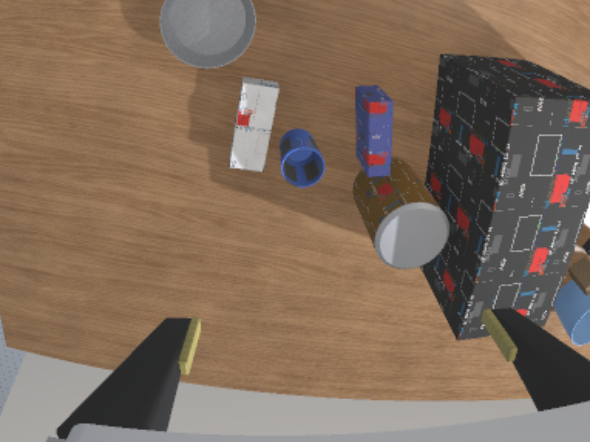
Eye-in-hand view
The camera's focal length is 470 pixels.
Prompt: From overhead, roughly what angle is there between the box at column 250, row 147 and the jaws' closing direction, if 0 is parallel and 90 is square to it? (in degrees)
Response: 78

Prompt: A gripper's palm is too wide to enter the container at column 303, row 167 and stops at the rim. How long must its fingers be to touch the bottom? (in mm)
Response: 53

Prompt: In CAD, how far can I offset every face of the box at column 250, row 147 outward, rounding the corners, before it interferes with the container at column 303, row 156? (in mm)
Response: 13

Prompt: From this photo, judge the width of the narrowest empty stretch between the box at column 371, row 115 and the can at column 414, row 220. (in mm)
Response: 5

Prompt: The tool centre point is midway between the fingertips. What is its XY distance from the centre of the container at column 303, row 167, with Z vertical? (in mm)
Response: 95

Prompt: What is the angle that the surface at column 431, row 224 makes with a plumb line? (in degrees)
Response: 90

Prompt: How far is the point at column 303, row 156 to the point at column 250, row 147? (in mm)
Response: 63

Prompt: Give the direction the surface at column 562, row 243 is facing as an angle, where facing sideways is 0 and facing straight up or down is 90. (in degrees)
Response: 90

